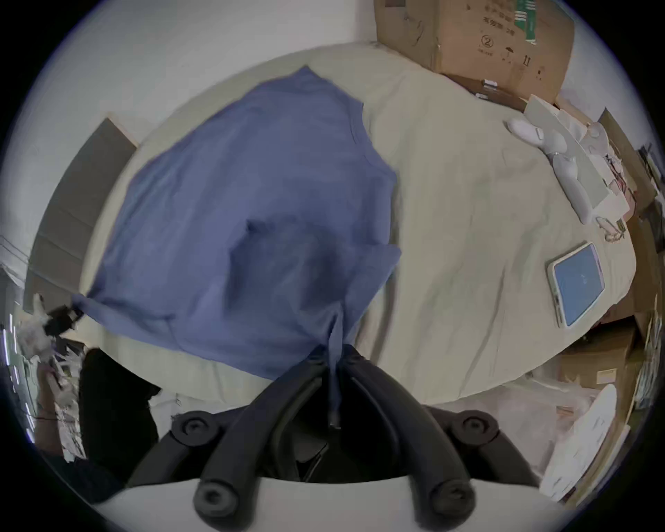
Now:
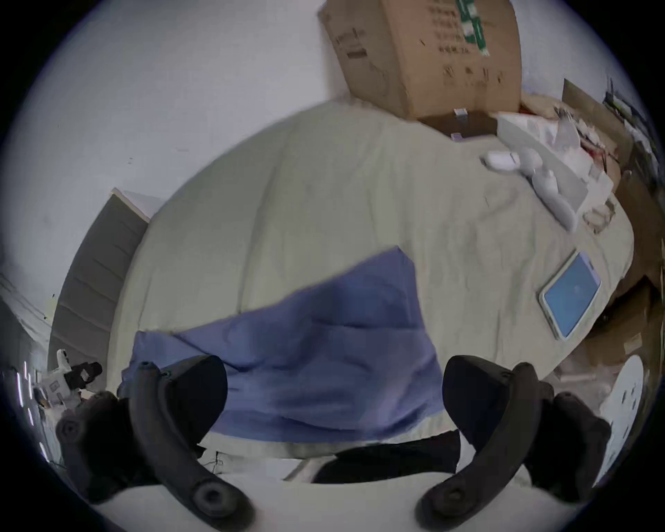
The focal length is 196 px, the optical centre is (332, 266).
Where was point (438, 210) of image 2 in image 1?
[449, 144]
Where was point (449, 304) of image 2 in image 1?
[448, 238]
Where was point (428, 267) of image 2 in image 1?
[428, 192]
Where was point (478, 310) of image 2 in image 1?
[482, 256]
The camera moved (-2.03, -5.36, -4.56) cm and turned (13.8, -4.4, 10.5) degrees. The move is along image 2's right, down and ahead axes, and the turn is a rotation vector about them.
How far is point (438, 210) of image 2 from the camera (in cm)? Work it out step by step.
Match in image 1: (449, 144)
Lens distortion: too large to triangulate
Depth by eye ≈ 27.8 cm
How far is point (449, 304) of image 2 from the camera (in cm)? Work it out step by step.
Match in image 1: (448, 238)
Lens distortion: too large to triangulate
Depth by eye ≈ 20.6 cm
